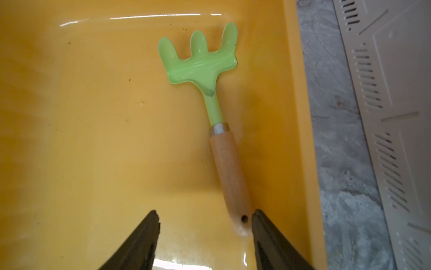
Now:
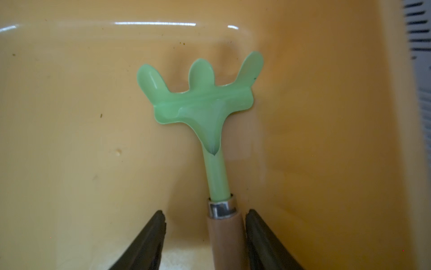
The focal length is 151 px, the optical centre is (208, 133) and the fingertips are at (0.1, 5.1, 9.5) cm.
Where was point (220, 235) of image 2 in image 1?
[219, 143]
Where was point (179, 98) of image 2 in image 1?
[185, 64]
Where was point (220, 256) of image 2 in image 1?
[219, 156]
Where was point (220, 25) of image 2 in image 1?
[210, 13]
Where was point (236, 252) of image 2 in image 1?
[229, 153]
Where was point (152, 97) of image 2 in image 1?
[167, 65]
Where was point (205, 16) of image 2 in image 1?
[199, 8]
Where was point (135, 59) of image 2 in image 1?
[152, 41]
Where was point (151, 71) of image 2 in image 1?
[168, 42]
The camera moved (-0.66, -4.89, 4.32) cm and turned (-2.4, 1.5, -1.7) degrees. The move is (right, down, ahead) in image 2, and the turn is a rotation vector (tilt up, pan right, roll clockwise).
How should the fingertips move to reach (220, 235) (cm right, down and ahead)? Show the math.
In image 1: (219, 143)
Lens distortion: small
Without the rotation = (219, 143) rotated by (2.4, -1.5, 1.7) degrees = (215, 137)
Disparity in y = 137 - 235 = -98 px
Pixels from centre = 137 - 133 = 4 px
Depth = (focal length * move down - pixels from centre * move ahead) / disparity = (151 * (-4.89) - 4 * 4.32) / (-98) = (-738.39 - 17.28) / (-98) = -755.67 / (-98) = 7.7 cm
Right of the camera ≈ 0.7 cm
Down from the camera ≈ 4.9 cm
Offset = (right, down, depth) - fingertips = (0.7, 4.9, 7.7) - (0.1, 5.1, 9.5) = (0.6, -0.2, -1.8) cm
Between the fingers? maybe
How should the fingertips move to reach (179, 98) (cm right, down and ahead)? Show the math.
In image 1: (185, 64)
Lens distortion: small, but non-square pixels can throw off triangulation
Depth by eye ≈ 10.1 cm
Right of the camera = (x - centre x) * depth / focal length = (179 - 208) * 10.1 / 151 = -1.9 cm
Down from the camera = (y - centre y) * depth / focal length = (98 - 133) * 10.1 / 151 = -2.3 cm
Offset = (right, down, depth) - fingertips = (-1.9, -2.3, 10.1) - (0.1, 5.1, 9.5) = (-2.0, -7.4, 0.6) cm
Between the fingers? no
